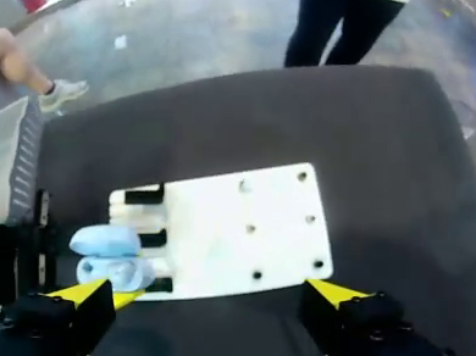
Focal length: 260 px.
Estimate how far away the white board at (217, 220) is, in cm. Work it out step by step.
Real size ~ 15.8 cm
Opposite edges: (211, 177), (229, 294)
Size in pixels = sqrt((229 - 211)**2 + (294 - 177)**2) = 118 px
Depth = focal length * real size / size in pixels = 260 * 15.8 / 118 = 34.8 cm
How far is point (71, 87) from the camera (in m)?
1.105
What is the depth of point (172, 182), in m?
0.366
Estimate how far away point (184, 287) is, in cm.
31.8
